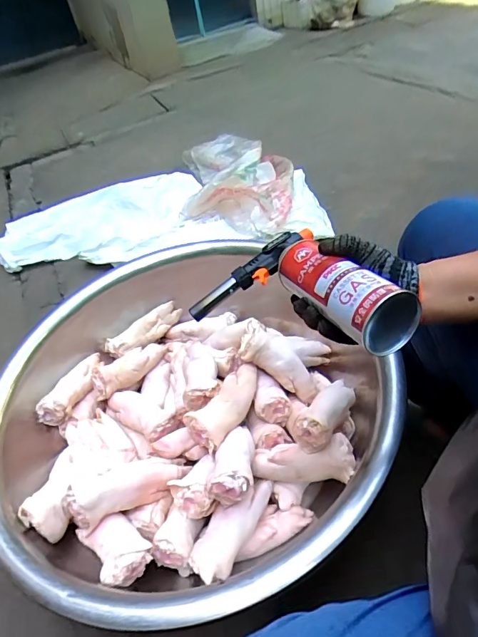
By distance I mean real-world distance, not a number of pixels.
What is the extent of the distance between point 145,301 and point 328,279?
2.217ft

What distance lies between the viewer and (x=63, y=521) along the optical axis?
2.063 feet

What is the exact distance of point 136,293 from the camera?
99.7 centimetres

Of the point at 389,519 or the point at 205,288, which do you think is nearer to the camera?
the point at 389,519

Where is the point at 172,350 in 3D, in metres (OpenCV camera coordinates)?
(-0.149, 0.071, 0.943)

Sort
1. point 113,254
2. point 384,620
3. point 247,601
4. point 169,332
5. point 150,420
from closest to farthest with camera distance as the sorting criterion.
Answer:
1. point 384,620
2. point 247,601
3. point 150,420
4. point 169,332
5. point 113,254

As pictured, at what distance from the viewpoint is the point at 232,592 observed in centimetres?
48.8

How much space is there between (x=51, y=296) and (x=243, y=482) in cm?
93.8

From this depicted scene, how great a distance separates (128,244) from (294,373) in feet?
2.814

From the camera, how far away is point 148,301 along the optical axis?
40.27 inches

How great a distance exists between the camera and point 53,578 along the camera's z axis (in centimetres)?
53.5

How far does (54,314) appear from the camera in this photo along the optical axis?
0.875 metres

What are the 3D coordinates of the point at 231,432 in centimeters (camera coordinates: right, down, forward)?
(-1.3, 19.2, 70.6)

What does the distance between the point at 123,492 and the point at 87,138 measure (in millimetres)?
2476

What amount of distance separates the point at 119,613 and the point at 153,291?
26.25 inches

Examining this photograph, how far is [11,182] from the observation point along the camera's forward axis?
215.1 cm

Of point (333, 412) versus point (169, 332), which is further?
point (169, 332)

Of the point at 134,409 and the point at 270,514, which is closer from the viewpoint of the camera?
the point at 270,514

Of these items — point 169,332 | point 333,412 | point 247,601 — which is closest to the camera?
point 247,601

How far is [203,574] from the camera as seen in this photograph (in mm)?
582

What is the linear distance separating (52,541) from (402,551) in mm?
529

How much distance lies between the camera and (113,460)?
2.264 ft

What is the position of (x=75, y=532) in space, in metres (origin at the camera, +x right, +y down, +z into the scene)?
(-0.249, 0.328, 0.644)
